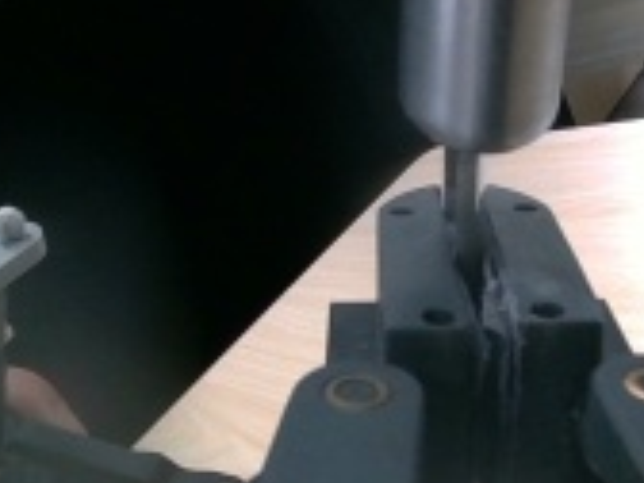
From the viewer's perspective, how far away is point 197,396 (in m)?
0.643

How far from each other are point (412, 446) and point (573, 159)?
57.6cm

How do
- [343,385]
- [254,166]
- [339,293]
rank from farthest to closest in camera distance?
[254,166] → [339,293] → [343,385]

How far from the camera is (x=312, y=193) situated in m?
1.726

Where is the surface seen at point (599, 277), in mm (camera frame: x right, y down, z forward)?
(160, 21, 469)

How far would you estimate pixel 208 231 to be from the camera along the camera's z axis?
1.569 m

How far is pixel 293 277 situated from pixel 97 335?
417 mm

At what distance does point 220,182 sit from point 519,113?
1.523m

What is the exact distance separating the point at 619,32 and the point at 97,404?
4.187 feet

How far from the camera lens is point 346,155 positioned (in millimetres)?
1789

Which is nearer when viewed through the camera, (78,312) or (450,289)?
(450,289)

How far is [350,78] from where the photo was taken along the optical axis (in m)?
1.793

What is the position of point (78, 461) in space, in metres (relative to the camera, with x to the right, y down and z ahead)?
(-0.050, 0.046, 0.179)

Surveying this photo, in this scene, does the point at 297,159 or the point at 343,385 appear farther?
the point at 297,159

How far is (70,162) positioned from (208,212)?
0.892 feet

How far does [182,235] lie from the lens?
5.032 feet

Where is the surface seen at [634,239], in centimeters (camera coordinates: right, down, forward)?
(18.4, -0.1, 47.9)

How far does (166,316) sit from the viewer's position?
4.945 ft

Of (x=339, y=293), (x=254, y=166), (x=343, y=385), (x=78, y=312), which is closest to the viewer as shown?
(x=343, y=385)

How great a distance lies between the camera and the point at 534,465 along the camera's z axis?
81 mm

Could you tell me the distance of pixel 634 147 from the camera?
56.4 centimetres

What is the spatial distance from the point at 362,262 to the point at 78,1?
98.1 cm

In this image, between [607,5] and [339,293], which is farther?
[607,5]
